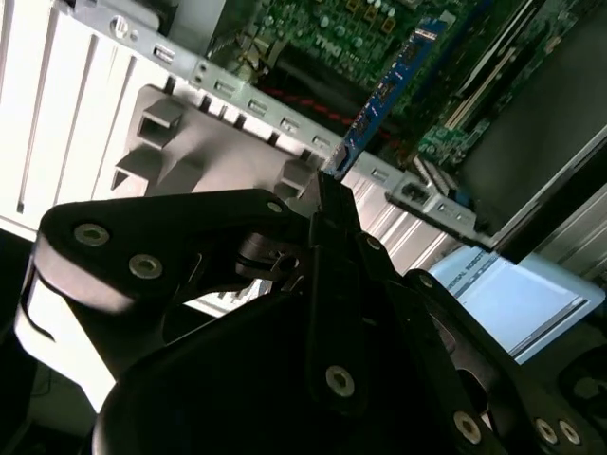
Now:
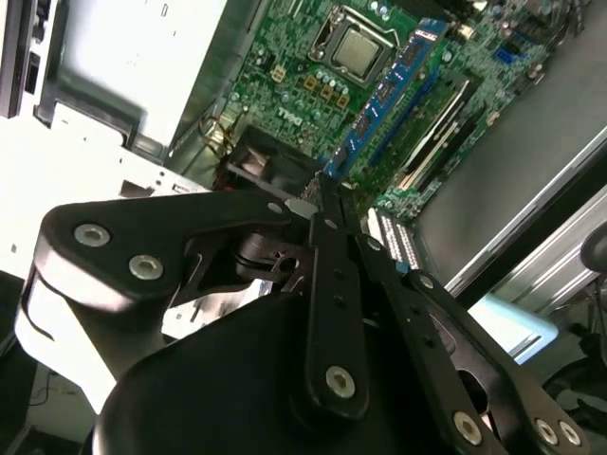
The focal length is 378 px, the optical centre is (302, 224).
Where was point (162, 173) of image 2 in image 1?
[203, 68]
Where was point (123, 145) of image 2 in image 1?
[159, 31]
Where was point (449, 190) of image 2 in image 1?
[498, 132]
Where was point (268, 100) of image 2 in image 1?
[305, 25]
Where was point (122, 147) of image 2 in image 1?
[158, 35]
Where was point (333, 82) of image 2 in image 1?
[378, 3]
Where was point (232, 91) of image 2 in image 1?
[266, 15]
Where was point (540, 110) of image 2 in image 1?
out of view
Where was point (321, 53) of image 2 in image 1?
out of view
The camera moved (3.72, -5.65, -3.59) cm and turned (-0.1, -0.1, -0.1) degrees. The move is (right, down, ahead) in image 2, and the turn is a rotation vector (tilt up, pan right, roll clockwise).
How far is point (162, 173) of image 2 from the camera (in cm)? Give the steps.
In image 1: (203, 68)
Lens distortion: small
Without the rotation = (203, 68) rotated by (0.1, 0.1, 0.1) degrees = (204, 67)
Disparity in y = 67 − 173 = -106 px
Pixels from centre = 67 − 224 = -157 px
Depth = (focal length × move down − pixels from centre × move ahead) ÷ disparity = (378 × (-5.65) − (-157) × (-3.59)) ÷ (-106) = (-2135.7 − 563.63) ÷ (-106) = -2699.33 ÷ (-106) = 25.5 cm
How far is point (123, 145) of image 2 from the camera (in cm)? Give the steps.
In image 1: (159, 31)
Lens distortion: small
Without the rotation = (159, 31) rotated by (0.1, 0.1, 0.1) degrees = (160, 30)
Disparity in y = 30 − 145 = -115 px
Pixels from centre = 30 − 224 = -194 px
Depth = (focal length × move down − pixels from centre × move ahead) ÷ disparity = (378 × (-5.65) − (-194) × (-3.59)) ÷ (-115) = (-2135.7 − 696.46) ÷ (-115) = -2832.16 ÷ (-115) = 24.6 cm
